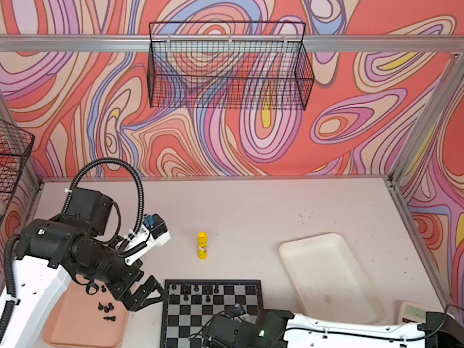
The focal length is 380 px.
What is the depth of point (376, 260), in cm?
104.4
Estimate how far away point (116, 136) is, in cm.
115.1
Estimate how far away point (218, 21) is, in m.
0.92
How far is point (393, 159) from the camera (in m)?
1.24
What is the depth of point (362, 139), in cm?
118.3
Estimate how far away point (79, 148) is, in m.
1.18
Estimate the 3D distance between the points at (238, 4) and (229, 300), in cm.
71.4
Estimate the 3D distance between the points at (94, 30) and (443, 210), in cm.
103.2
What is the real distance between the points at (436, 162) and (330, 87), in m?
0.37
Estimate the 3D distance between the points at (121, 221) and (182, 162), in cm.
64.7
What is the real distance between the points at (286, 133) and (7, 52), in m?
0.80
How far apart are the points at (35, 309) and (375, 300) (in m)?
0.80
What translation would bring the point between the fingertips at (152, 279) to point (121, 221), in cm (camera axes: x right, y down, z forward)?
-3.7, -11.3, -10.1
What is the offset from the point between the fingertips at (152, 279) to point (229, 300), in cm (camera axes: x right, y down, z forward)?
16.7, 9.1, 22.4
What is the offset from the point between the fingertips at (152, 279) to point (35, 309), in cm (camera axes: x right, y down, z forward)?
-10.3, -1.2, -27.7
